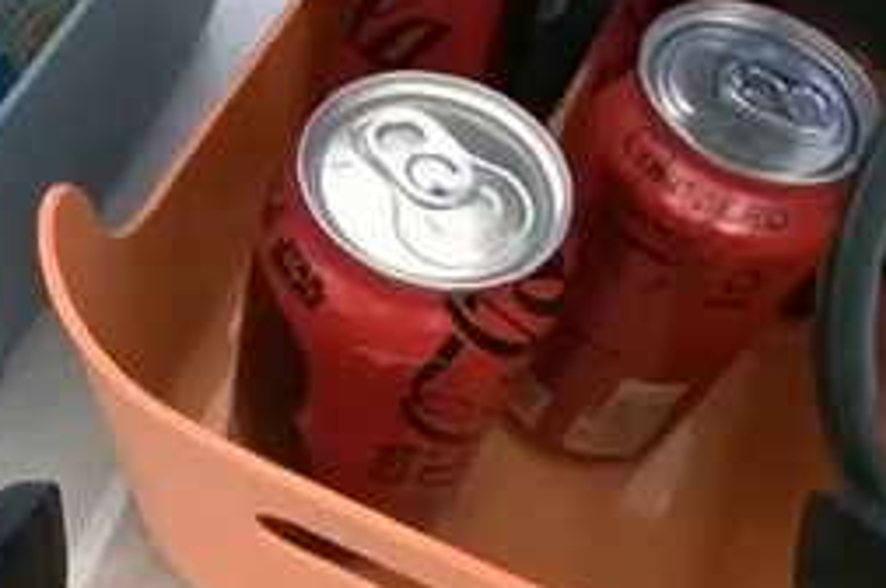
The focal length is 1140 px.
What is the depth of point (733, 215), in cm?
23.8
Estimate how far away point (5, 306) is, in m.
0.290
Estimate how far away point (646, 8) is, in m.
0.282
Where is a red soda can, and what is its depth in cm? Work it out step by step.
Pixel: (404, 285)
Edges: (263, 215), (529, 348)
Size in the image = √((529 - 263)² + (348 - 215)²) = 297 px
True size ≈ 5.8 cm
Distance from the camera = focal length · true size / size in the image = 1140 · 5.8 / 297 = 22.3 cm
